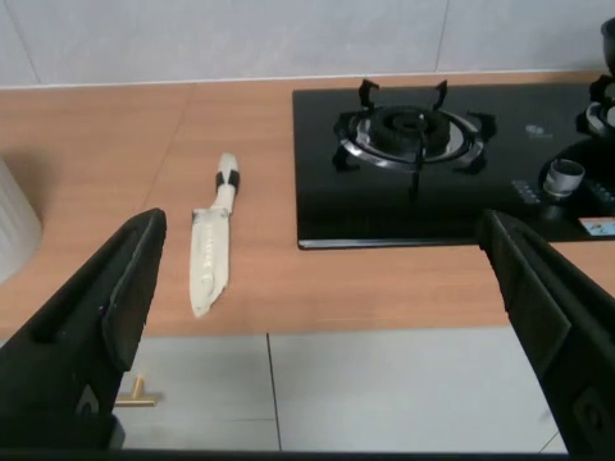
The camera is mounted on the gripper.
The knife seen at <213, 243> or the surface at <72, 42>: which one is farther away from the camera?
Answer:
the surface at <72, 42>
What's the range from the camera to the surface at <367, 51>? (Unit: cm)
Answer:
The camera is 84.7 cm from the surface at <367, 51>.
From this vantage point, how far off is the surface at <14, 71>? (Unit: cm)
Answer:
It's 81.9 cm away.
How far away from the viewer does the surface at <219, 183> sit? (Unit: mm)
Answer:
It's about 546 mm away.
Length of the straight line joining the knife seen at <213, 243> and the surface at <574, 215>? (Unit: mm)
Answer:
About 435 mm.
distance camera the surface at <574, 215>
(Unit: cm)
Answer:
It's 52.0 cm away.
